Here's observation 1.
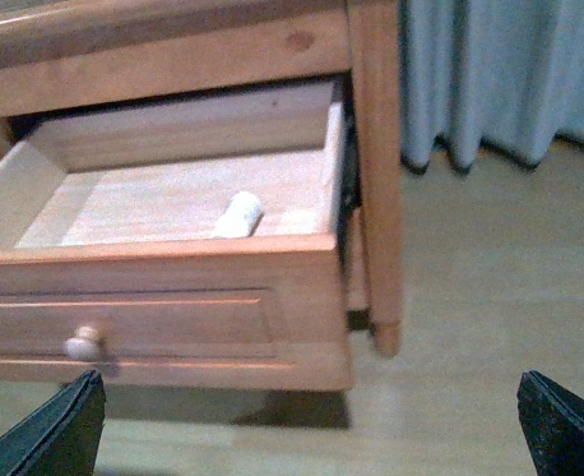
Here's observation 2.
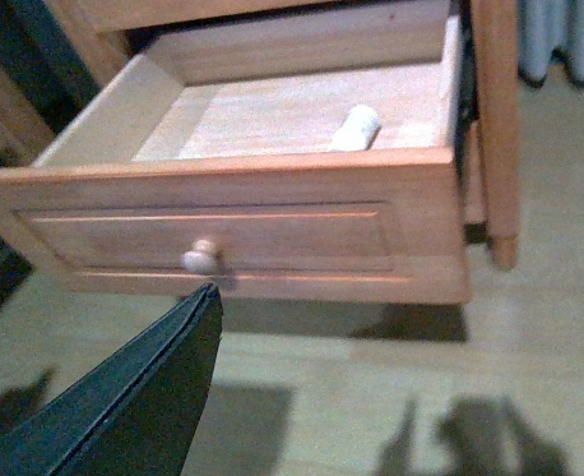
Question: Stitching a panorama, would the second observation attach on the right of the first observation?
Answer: no

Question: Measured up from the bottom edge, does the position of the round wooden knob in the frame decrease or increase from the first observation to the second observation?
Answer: increase

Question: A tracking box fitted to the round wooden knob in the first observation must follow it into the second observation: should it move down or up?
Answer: up

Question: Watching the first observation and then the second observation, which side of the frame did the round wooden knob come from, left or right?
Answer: left

